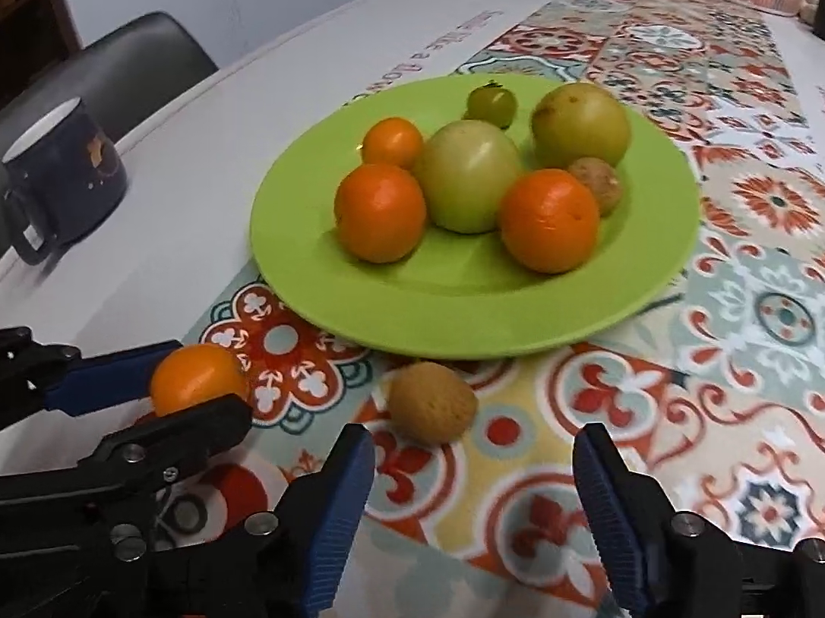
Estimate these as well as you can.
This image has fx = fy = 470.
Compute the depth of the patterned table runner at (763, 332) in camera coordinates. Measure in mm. about 171 millimetres
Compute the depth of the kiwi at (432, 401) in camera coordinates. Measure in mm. about 138 millimetres
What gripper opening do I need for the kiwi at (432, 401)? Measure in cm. about 2.8 centimetres
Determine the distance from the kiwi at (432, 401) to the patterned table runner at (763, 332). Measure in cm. about 13.9 centimetres
